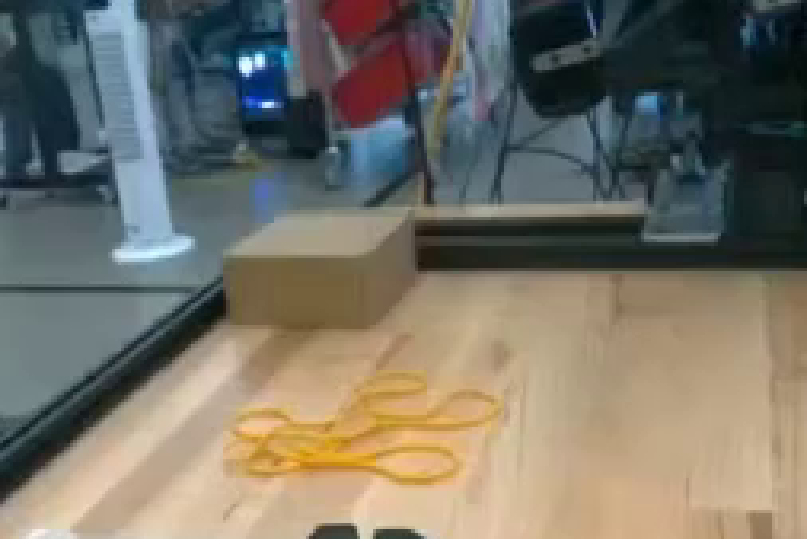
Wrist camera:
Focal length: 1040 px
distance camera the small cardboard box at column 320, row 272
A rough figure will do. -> 68 cm
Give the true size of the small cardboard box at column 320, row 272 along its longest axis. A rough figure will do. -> 13 cm
